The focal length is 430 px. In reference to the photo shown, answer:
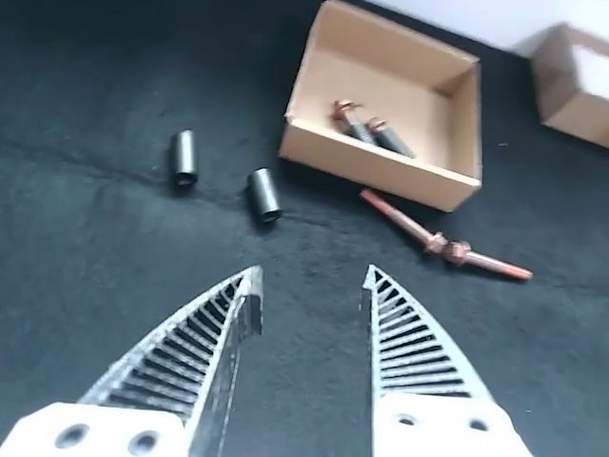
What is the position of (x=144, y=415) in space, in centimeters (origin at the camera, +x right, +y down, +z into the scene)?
(-2.8, 3.2, 7.4)

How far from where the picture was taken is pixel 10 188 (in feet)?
0.888

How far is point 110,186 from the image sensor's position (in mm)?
289

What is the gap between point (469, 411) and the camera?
7.7cm

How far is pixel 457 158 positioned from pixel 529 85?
0.199 m

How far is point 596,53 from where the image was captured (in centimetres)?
49.3

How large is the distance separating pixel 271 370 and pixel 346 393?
0.048 metres

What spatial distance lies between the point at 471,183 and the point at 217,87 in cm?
22.1

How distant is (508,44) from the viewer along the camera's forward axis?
1.647ft

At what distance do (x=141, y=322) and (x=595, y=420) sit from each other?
30.8 cm

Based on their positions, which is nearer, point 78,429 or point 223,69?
point 78,429

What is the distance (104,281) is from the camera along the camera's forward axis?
255 mm

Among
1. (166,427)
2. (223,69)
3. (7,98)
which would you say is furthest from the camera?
(223,69)

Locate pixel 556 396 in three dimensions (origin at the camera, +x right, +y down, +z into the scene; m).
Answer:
(0.173, 0.115, 0.296)

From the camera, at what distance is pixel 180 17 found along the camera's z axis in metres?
0.402

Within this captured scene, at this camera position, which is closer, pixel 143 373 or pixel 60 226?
pixel 143 373

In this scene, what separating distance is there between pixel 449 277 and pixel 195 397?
0.897 ft

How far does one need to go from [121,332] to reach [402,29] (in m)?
0.345

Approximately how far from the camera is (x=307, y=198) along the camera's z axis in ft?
1.076

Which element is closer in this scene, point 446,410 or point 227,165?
point 446,410

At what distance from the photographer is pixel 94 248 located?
0.264m

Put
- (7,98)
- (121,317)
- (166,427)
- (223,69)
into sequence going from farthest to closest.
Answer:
(223,69)
(7,98)
(121,317)
(166,427)

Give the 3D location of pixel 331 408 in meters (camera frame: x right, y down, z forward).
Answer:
(0.016, 0.106, 0.253)
